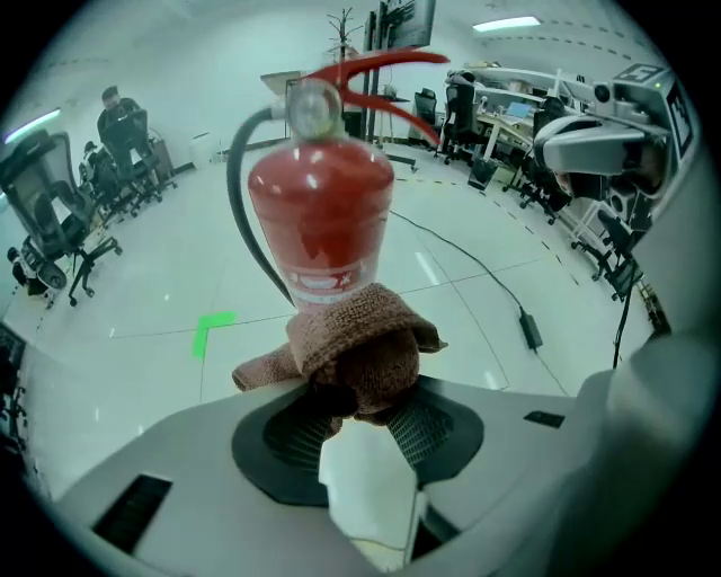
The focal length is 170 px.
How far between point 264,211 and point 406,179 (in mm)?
1396

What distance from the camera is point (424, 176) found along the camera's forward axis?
4.278 feet

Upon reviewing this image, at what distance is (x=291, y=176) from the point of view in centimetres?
10.6

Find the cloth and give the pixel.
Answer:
(358,337)

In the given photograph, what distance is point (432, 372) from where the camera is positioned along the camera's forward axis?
380 mm

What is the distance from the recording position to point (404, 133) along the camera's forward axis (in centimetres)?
256.7

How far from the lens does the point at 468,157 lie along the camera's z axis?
2104mm

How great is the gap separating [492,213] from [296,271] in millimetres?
1419

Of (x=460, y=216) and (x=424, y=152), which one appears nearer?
(x=460, y=216)

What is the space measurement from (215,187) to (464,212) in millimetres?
1979

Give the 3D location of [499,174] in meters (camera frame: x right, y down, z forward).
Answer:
(1.975, -1.471, 1.658)

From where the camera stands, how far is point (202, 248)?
62.4 cm

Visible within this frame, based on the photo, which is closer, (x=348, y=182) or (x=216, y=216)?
(x=348, y=182)

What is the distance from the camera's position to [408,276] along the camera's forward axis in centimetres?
56.9

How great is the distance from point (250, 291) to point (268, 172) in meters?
0.492

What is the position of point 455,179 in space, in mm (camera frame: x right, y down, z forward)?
(988, -1001, 1374)

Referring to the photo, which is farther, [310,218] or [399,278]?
[399,278]

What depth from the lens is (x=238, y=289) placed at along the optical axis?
50.0 centimetres

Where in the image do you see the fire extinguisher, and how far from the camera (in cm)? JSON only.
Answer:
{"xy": [322, 207], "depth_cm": 11.2}
